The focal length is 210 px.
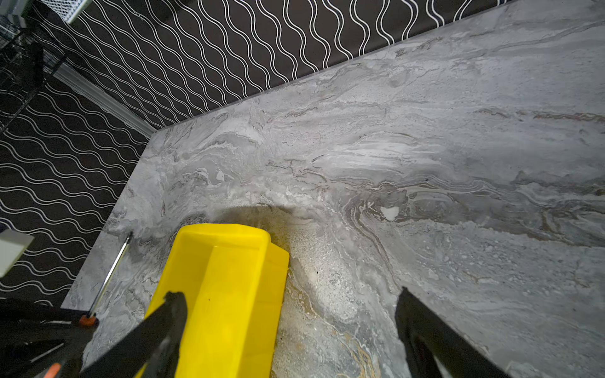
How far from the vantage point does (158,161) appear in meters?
0.67

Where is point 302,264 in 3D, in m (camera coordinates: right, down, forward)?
(0.014, 0.105, 0.295)

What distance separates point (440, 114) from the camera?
0.29 metres

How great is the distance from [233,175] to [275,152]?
10.7 centimetres

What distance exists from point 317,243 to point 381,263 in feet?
0.28

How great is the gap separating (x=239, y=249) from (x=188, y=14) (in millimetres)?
488

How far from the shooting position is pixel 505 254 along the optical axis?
7.95 inches

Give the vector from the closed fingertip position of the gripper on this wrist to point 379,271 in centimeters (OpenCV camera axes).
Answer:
(10.2, 4.5, 15.2)

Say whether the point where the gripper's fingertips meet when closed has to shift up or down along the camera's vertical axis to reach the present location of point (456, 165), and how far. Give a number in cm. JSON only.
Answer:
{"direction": "up", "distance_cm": 7.2}

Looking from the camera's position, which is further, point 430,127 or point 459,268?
point 430,127

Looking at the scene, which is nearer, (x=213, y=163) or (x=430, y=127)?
(x=430, y=127)

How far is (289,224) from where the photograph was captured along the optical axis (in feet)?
1.10

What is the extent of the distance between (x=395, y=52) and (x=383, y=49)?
0.103 ft

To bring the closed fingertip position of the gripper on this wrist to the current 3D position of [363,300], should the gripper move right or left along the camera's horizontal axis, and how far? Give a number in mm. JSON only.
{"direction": "right", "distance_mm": 83}

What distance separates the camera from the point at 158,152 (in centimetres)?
70.4

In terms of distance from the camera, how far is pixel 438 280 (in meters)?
0.22

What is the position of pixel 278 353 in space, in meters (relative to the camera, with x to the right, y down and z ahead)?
(-0.017, 0.196, 0.260)

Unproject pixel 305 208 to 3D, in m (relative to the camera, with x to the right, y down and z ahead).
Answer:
(0.020, 0.036, 0.333)

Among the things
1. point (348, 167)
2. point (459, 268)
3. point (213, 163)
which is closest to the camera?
point (459, 268)

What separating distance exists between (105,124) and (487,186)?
1030mm

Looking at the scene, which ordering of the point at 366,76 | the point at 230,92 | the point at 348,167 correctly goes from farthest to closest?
1. the point at 230,92
2. the point at 366,76
3. the point at 348,167

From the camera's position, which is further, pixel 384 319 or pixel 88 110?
pixel 88 110

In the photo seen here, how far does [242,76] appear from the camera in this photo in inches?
22.34

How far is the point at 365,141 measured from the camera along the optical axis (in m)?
0.33

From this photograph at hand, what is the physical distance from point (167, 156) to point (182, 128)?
4.03 inches

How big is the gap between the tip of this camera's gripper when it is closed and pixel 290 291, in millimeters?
211

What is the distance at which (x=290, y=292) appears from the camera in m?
0.29
